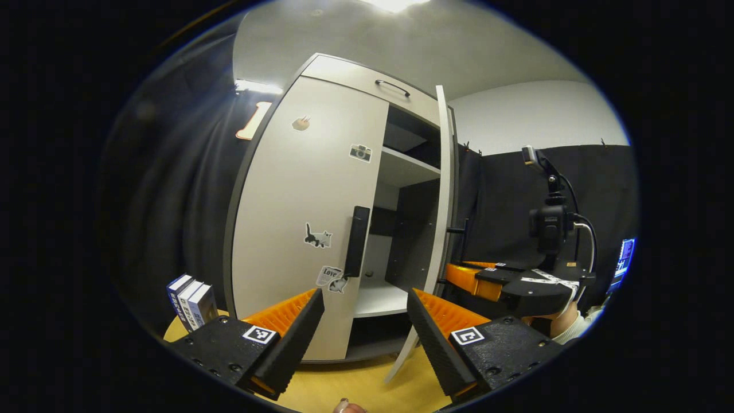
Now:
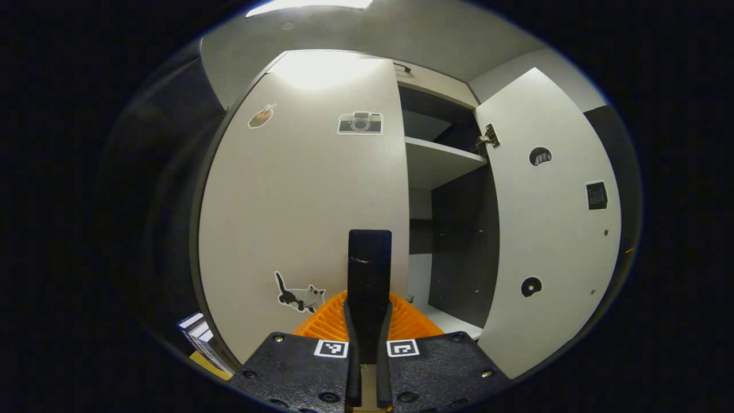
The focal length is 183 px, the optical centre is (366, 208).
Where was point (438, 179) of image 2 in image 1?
[406, 181]
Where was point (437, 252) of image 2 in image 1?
[396, 236]
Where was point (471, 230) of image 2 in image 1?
[423, 222]
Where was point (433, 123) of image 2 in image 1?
[413, 138]
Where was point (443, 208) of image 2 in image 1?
[406, 203]
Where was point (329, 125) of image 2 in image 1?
[347, 138]
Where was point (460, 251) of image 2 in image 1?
[414, 237]
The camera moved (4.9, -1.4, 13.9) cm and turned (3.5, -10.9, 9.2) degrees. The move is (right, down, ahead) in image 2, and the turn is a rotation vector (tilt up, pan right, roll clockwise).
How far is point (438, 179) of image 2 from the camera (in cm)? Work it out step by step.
Match in image 1: (406, 181)
Lens distortion: small
Without the rotation = (406, 181) rotated by (-3.5, 10.9, -9.2) degrees = (440, 182)
Disparity in y = 182 - 179 = 3 px, too small to triangulate
Depth ≈ 46.1 cm
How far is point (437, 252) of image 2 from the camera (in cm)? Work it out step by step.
Match in image 1: (396, 236)
Lens distortion: too large to triangulate
Depth ≈ 53.0 cm
